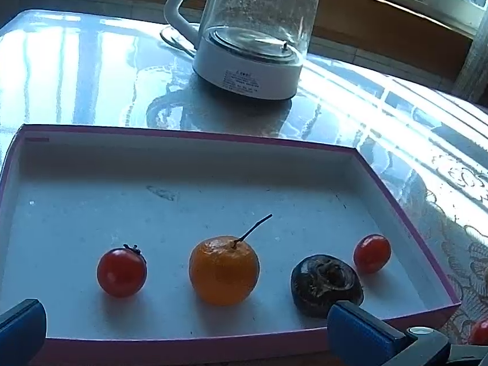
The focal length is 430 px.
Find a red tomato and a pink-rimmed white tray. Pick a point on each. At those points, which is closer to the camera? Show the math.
Red tomato: at (122, 272), depth ≈ 23.4 cm
Pink-rimmed white tray: at (165, 134), depth ≈ 34.3 cm
Depths: 23.4 < 34.3
Closer to the camera: red tomato
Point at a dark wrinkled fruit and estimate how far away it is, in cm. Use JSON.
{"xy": [326, 284], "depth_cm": 25.2}
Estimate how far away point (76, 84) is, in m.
0.450
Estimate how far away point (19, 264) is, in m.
0.248
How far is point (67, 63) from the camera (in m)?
0.489
